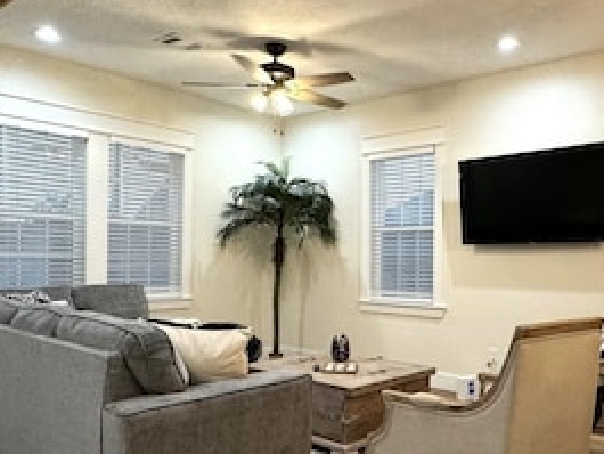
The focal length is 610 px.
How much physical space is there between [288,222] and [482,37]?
2.74m

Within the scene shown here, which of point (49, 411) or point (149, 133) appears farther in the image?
point (149, 133)

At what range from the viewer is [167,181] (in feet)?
19.4

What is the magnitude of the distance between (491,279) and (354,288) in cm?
150

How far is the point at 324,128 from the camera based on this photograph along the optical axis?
638 cm

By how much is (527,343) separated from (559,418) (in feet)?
1.47

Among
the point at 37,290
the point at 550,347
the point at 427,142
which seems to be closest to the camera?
the point at 550,347

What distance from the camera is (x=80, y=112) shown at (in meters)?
5.27

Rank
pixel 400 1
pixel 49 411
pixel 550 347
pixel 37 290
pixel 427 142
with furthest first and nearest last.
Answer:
pixel 427 142, pixel 37 290, pixel 400 1, pixel 49 411, pixel 550 347

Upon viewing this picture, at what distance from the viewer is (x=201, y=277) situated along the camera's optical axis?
613cm

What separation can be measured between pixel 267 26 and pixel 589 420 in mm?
3140

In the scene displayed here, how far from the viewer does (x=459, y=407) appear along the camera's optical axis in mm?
2271

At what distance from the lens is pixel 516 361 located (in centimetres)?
207

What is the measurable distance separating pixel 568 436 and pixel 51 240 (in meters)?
4.22

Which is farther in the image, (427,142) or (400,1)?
(427,142)

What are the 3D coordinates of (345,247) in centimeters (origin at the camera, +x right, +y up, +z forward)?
(46, -22, 615)

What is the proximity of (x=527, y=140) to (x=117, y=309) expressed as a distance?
3.57m

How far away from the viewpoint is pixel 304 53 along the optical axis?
474 centimetres

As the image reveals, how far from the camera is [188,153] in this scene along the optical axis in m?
6.00

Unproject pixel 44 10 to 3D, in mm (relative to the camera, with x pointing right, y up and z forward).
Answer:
(-1631, 1371, 4170)

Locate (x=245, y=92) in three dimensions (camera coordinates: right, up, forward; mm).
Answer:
(-509, 1242, 5893)

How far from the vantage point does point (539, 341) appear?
2.12m
